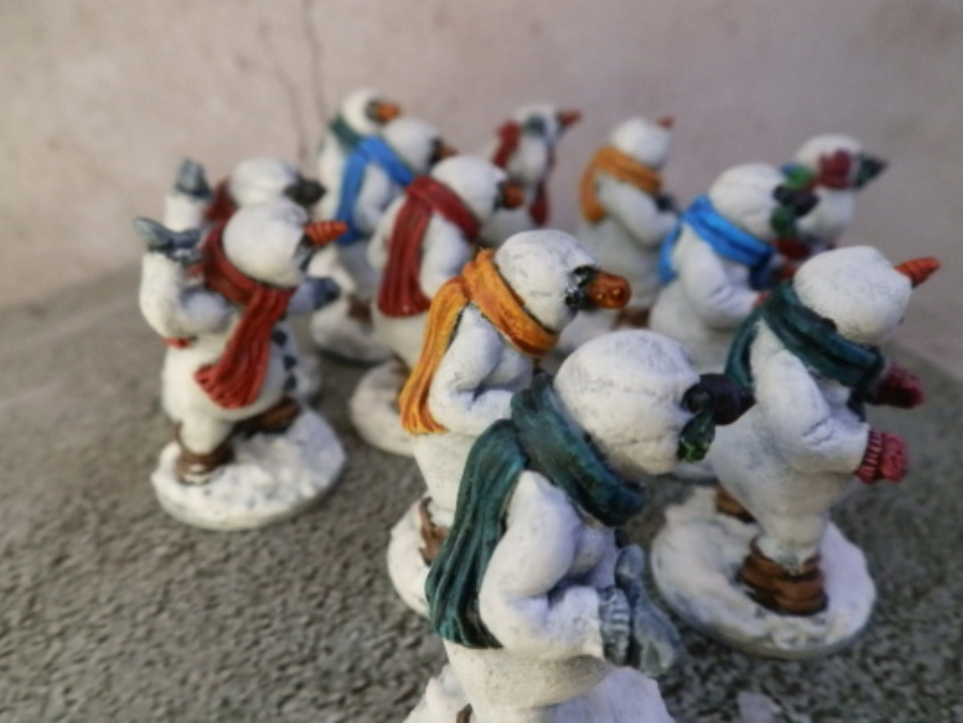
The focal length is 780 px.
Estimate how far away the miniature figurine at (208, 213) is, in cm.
13.0
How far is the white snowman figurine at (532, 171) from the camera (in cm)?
20.1
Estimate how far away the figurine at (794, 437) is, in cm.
9.1
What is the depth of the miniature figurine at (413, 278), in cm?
12.7
